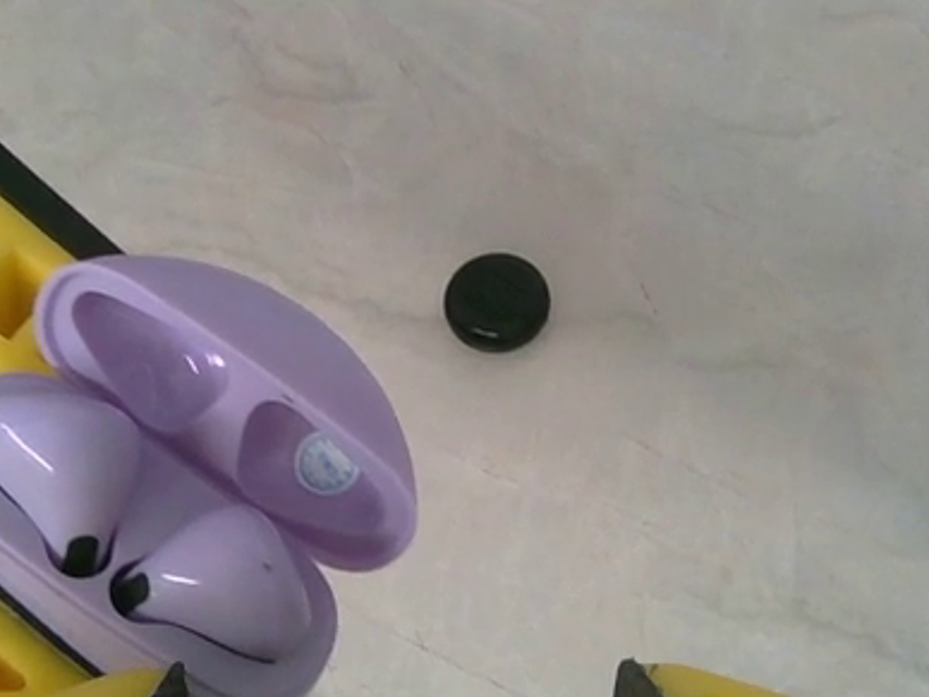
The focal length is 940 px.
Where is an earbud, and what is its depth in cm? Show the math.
Location: (63, 453)
Edge pixels: (19, 394), (117, 523)
Size in the image = √((117 − 19)² + (523 − 394)²) = 162 px
Actual size ≈ 1.6 cm
Depth = focal length × actual size / size in the image = 940 × 1.6 / 162 = 9.3 cm
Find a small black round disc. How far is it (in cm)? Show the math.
Location: (499, 295)
Edge pixels: (444, 302), (549, 302)
Size in the image = 549 − 444 = 105 px
Actual size ≈ 4.8 cm
Depth = focal length × actual size / size in the image = 940 × 4.8 / 105 = 43.0 cm
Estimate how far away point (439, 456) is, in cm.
42.5
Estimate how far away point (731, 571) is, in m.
0.387
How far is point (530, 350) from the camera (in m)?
0.442
